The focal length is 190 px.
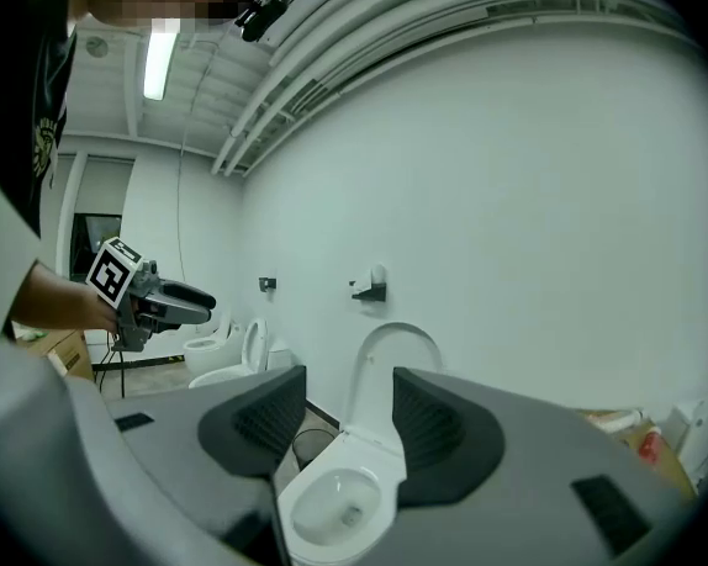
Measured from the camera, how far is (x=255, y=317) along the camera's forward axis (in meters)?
2.018

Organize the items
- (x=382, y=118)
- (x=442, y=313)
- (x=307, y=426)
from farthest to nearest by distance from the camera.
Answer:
(x=307, y=426) > (x=382, y=118) > (x=442, y=313)

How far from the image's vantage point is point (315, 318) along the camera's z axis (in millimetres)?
1327

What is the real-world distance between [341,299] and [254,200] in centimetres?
187.1

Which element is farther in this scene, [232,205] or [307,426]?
[232,205]

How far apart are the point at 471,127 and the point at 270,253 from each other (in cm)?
183.3

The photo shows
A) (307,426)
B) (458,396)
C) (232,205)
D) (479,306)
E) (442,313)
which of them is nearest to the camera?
(458,396)

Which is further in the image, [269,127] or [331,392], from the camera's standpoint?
[269,127]

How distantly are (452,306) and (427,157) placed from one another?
2.380 ft

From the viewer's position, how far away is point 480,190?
652 millimetres

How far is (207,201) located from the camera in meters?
2.029

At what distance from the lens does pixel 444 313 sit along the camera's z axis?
0.776 meters

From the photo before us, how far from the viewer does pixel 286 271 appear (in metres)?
1.557

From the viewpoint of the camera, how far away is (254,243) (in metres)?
2.006

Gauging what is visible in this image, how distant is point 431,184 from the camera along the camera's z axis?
0.785 m

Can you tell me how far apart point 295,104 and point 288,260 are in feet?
4.704

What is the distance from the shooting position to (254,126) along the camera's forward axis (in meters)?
1.322

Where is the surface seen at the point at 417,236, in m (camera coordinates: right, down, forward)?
(0.303, -0.221, 0.846)

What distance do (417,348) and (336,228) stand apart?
2.829 feet

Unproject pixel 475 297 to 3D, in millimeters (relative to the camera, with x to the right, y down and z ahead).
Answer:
(499, 64, 693)

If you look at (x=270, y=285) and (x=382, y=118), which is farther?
(x=270, y=285)

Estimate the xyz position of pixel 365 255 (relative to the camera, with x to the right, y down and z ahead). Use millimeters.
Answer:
(67, -152, 1036)

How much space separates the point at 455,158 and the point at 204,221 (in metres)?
2.859
